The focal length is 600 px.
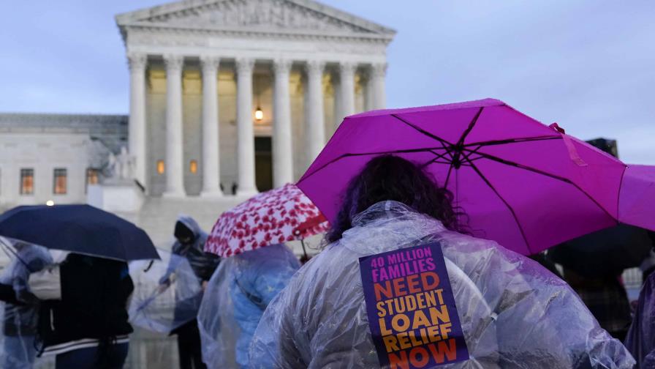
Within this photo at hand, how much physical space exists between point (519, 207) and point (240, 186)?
34053 mm

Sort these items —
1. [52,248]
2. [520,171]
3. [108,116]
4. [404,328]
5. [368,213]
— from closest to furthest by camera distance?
[404,328]
[368,213]
[520,171]
[52,248]
[108,116]

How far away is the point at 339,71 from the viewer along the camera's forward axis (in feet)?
132

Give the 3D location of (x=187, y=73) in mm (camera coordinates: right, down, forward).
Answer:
(-9428, -7458, 40594)

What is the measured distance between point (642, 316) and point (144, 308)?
18.4 feet

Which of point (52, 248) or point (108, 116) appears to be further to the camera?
point (108, 116)

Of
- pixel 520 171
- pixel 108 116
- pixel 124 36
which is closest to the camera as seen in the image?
pixel 520 171

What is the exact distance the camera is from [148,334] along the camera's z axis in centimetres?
1283

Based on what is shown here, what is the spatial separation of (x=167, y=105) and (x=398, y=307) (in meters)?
37.2

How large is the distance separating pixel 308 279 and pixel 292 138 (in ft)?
134

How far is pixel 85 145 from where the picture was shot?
43.6 metres

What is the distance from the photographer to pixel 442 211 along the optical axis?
8.41 ft

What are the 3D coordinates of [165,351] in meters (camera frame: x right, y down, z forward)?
(-2.91, 2.99, 10.82)

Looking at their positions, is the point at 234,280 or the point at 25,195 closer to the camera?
the point at 234,280

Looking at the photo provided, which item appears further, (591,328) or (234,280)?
(234,280)

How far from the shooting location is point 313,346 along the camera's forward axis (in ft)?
7.48

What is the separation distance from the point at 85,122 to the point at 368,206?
45.3 metres

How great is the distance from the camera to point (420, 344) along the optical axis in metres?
2.05

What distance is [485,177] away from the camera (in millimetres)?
3982

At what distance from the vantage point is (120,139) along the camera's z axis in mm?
43750

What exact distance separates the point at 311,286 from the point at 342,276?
147 millimetres

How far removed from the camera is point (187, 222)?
7.69m

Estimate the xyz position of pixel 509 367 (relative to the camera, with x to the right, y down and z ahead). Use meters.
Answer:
(0.65, 0.65, 2.14)
